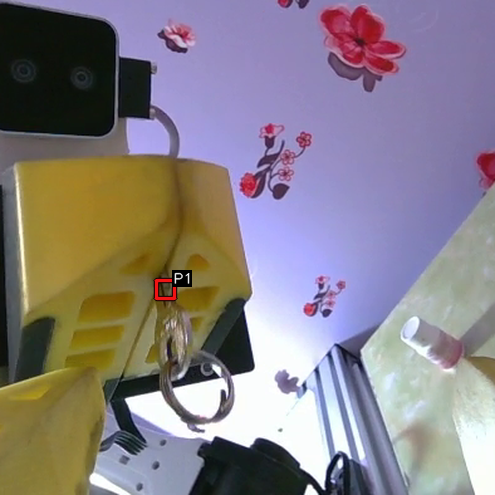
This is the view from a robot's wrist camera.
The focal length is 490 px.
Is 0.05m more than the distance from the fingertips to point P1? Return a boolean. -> true
